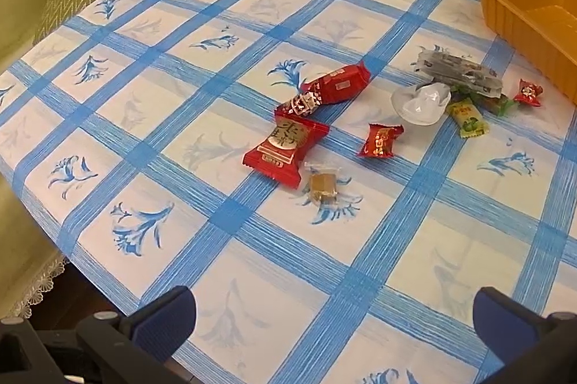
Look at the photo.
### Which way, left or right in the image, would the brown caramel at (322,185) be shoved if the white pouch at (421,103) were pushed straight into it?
Left

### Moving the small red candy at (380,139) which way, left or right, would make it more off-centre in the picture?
Right

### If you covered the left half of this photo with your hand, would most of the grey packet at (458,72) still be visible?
Yes

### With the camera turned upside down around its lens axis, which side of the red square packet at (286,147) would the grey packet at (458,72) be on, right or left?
Left

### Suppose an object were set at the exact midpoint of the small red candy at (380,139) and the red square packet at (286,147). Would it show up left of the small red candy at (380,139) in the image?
Yes

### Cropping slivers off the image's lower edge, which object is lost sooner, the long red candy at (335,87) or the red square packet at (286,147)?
The red square packet

